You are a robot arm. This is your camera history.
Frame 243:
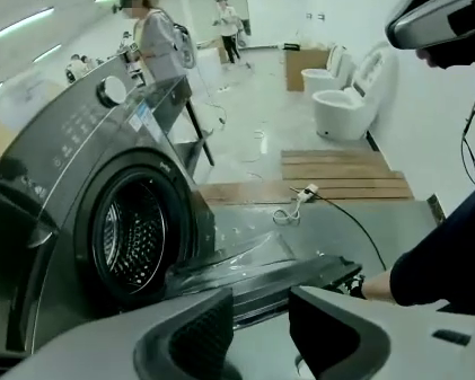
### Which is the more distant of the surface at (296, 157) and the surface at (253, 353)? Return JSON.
{"answer": "surface at (296, 157)"}

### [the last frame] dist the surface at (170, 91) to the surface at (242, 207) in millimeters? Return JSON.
{"answer_mm": 777}

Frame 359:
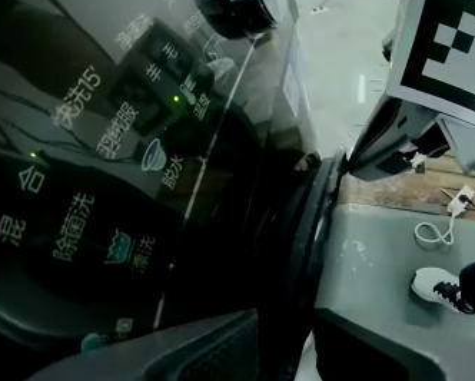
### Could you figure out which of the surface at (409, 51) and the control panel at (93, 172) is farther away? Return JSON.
{"answer": "surface at (409, 51)"}

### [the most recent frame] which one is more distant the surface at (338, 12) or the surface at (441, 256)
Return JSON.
{"answer": "surface at (338, 12)"}

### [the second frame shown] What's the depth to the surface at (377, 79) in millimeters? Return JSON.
{"answer_mm": 1296}

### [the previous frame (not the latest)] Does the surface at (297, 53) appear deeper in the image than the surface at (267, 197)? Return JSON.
{"answer": true}

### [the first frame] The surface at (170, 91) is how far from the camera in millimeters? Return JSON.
{"answer_mm": 876}

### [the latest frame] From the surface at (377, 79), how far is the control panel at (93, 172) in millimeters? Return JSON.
{"answer_mm": 1819}

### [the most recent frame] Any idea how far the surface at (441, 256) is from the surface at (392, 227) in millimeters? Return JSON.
{"answer_mm": 215}

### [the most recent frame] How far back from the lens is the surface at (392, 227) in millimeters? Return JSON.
{"answer_mm": 656}

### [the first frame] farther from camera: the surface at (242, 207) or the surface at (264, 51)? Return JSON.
{"answer": "surface at (264, 51)"}

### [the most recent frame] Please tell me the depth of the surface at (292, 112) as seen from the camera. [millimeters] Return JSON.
{"answer_mm": 173}

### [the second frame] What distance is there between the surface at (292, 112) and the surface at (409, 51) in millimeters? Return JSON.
{"answer_mm": 106}

